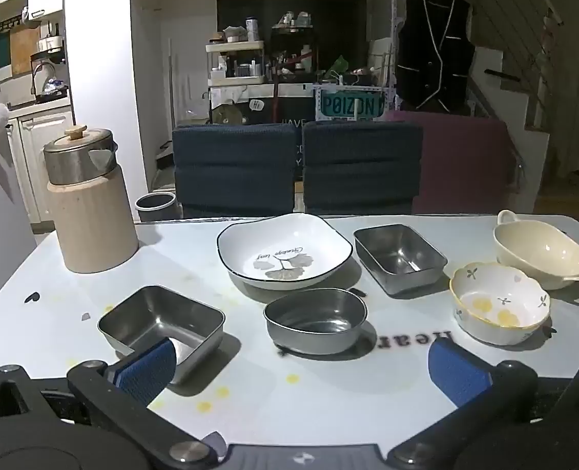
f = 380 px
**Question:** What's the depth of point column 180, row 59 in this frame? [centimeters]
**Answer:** 222.2 centimetres

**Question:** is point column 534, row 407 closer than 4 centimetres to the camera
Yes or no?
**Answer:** No

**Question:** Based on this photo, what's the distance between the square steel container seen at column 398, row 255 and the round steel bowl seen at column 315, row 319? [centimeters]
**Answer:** 21.6 centimetres

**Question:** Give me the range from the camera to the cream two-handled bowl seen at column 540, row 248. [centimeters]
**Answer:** 55.1 centimetres

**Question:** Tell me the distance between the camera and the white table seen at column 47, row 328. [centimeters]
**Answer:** 44.5 centimetres

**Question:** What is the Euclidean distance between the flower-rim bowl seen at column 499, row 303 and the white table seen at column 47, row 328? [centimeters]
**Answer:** 63.1 centimetres

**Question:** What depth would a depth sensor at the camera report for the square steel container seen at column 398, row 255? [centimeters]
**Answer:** 60.1 centimetres

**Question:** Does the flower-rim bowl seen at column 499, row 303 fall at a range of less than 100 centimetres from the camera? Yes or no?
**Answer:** Yes

